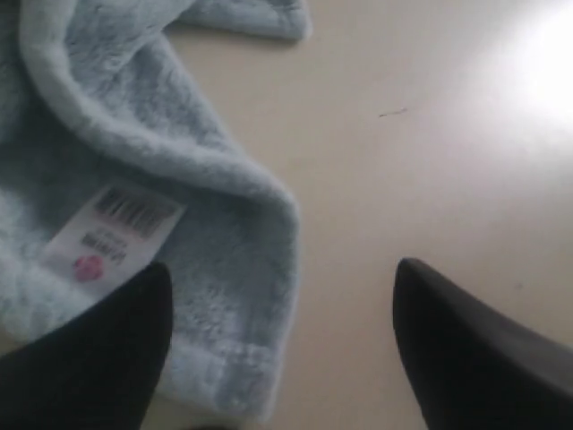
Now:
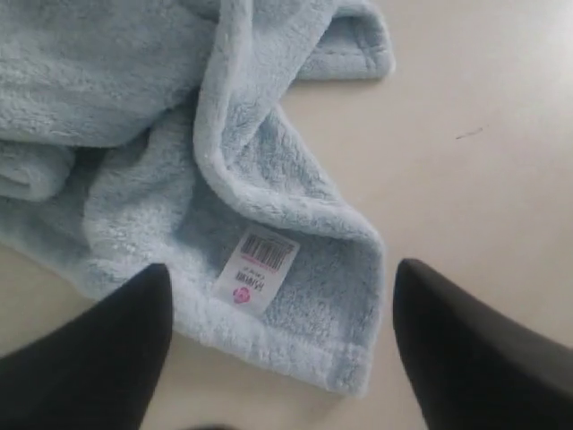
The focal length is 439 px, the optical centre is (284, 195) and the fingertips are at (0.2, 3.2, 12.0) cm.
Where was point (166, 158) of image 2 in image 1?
out of view
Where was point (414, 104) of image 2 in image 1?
[333, 71]
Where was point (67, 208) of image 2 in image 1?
out of view
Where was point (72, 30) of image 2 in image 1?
out of view
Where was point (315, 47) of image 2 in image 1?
out of view
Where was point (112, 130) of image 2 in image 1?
out of view
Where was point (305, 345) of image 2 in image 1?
[185, 346]
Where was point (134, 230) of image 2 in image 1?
out of view
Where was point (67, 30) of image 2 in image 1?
out of view
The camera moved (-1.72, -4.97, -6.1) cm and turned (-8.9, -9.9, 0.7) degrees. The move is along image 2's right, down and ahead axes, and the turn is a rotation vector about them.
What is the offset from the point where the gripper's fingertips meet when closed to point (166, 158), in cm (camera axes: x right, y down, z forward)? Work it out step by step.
Same point in image 1: out of view, so can't triangulate
Depth by eye ≈ 21.1 cm
Right of the camera = (x - centre x) × depth / focal length = (166 - 284) × 21.1 / 439 = -5.7 cm
Down from the camera = (y - centre y) × depth / focal length = (158 - 195) × 21.1 / 439 = -1.8 cm
Offset = (right, down, depth) - fingertips = (-5.7, -1.8, 21.1) - (0.2, 3.2, 12.0) = (-5.9, -5.0, 9.1) cm
Would the fingertips close on that exact spot? no
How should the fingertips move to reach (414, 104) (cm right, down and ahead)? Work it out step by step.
Same point in image 1: (333, 71)
Lens distortion: small
Corrected for the turn = (333, 71) rotated by (8.9, 9.9, -0.7) degrees = (416, -14)
Disparity in y = -14 - 104 = -118 px
Pixels from centre = -14 - 195 = -209 px
Depth = (focal length × move down - pixels from centre × move ahead) / disparity = (439 × (-4.97) - (-209) × (-6.1)) / (-118) = (-2181.83 - 1274.9) / (-118) = -3456.73 / (-118) = 29.3 cm
Right of the camera = (x - centre x) × depth / focal length = (414 - 284) × 29.3 / 439 = 8.7 cm
Down from the camera = (y - centre y) × depth / focal length = (104 - 195) × 29.3 / 439 = -6.1 cm
Offset = (right, down, depth) - fingertips = (8.7, -6.1, 29.3) - (0.2, 3.2, 12.0) = (8.5, -9.3, 17.3) cm
Would the fingertips close on that exact spot? no
